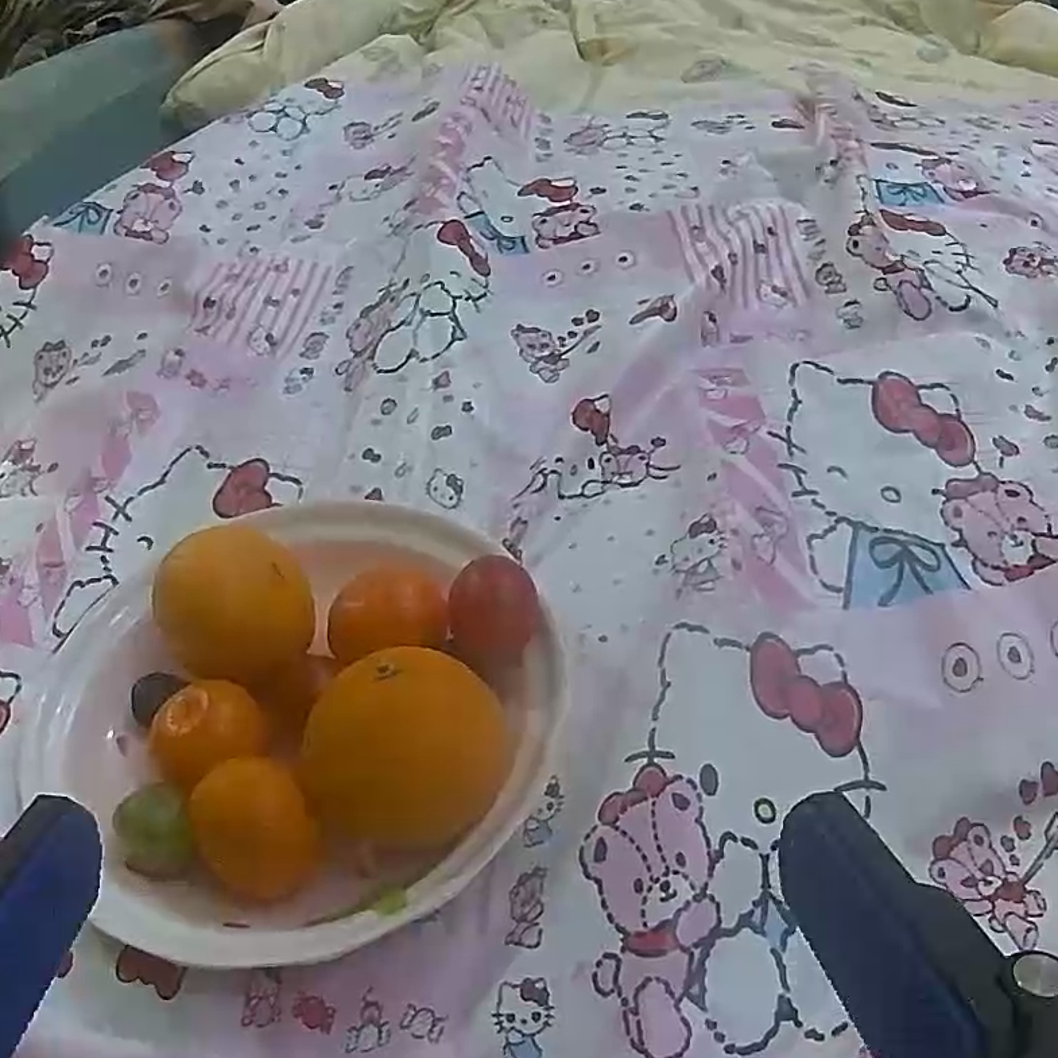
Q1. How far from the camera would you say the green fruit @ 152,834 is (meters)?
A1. Roughly 0.245 meters.

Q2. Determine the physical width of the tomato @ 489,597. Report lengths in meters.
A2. Roughly 0.029 meters.

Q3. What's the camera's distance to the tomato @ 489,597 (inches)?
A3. Roughly 10.7 inches.

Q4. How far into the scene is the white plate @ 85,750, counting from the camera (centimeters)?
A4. Roughly 29.0 centimeters.

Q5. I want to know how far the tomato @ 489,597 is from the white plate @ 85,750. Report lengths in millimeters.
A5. Roughly 162 millimeters.

